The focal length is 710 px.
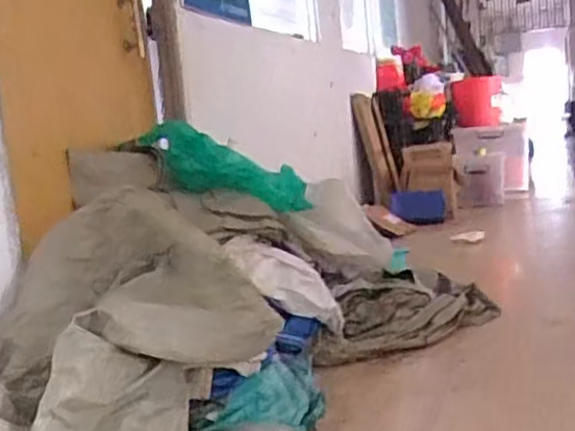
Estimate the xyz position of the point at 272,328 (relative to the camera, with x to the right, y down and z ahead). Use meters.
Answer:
(-0.025, 0.189, 1.192)

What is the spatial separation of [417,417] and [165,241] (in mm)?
612

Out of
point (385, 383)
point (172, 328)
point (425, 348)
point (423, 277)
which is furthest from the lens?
point (423, 277)

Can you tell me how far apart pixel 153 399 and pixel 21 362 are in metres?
0.296

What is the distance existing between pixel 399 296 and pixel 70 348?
3.571 ft

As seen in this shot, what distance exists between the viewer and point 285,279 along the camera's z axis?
5.292 ft

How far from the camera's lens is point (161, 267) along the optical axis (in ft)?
4.235

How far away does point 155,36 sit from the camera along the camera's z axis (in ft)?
7.063

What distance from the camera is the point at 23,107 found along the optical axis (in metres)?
1.783

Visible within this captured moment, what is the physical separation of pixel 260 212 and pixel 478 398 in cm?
65.9

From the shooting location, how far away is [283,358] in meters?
1.491

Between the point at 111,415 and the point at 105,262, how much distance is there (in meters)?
0.384

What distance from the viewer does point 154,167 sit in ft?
5.692

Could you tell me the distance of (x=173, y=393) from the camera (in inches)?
47.16

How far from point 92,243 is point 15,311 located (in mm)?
190

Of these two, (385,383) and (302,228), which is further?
(302,228)

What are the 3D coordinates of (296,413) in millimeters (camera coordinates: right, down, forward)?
(17, 373, 1342)

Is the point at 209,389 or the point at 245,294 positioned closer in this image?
the point at 245,294

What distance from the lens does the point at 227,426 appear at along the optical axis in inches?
53.20

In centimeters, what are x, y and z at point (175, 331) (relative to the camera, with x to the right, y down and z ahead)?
(-18.1, 18.8, 116.1)

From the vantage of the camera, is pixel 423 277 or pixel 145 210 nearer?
pixel 145 210

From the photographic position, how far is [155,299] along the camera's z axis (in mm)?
1266

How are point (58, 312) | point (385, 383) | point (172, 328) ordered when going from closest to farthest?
point (172, 328)
point (58, 312)
point (385, 383)
